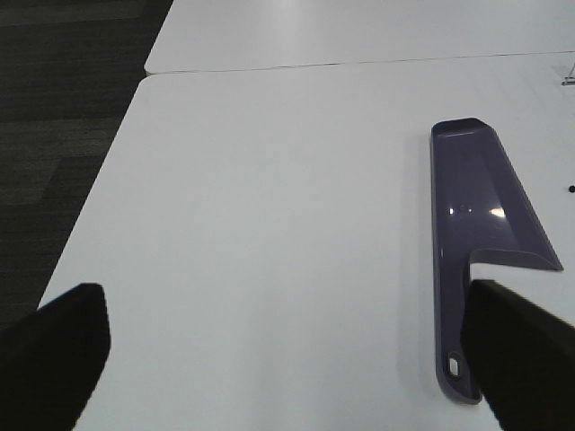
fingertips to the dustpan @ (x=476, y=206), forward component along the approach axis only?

about 0.330 m

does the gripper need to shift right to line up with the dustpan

yes

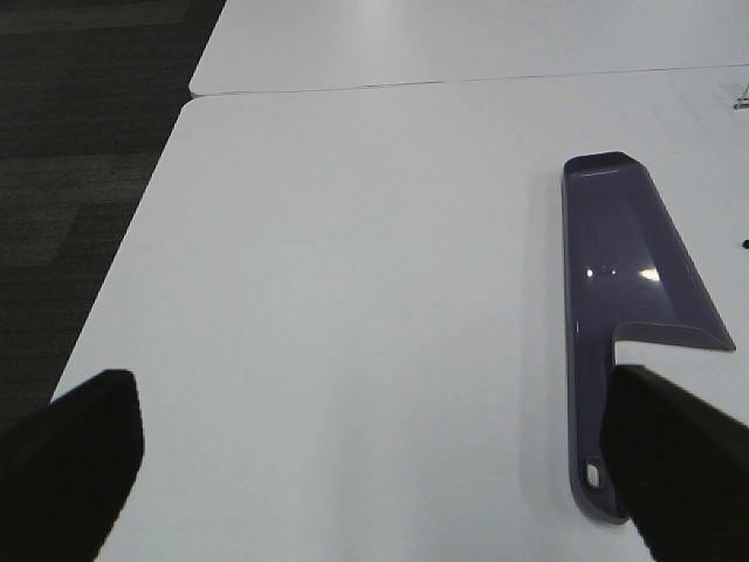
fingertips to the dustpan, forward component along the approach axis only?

about 0.299 m

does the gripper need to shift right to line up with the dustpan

yes

